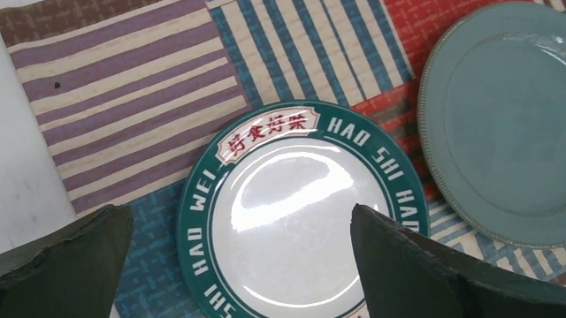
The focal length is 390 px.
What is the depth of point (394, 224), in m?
0.118
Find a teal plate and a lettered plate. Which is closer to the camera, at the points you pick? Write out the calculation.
Teal plate: at (516, 90), depth: about 34.9 cm
Lettered plate: at (303, 161), depth: about 31.3 cm
Depths: 31.3 < 34.9
Closer: lettered plate
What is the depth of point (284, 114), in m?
0.301
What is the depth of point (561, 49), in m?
0.354
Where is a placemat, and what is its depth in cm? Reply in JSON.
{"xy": [227, 31], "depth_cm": 32.1}
